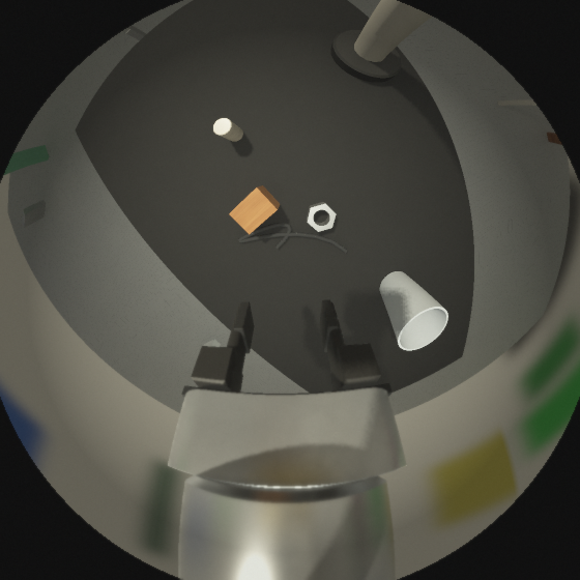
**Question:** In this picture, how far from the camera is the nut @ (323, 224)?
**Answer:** Around 0.230 meters.

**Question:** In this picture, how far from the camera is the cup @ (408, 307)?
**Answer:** Around 0.204 meters.

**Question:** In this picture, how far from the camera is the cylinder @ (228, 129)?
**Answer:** Around 0.135 meters.

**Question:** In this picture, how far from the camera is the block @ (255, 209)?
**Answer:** Around 0.191 meters.

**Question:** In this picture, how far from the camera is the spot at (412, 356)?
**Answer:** Around 0.410 meters.

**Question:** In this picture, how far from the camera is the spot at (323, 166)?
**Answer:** Around 0.197 meters.

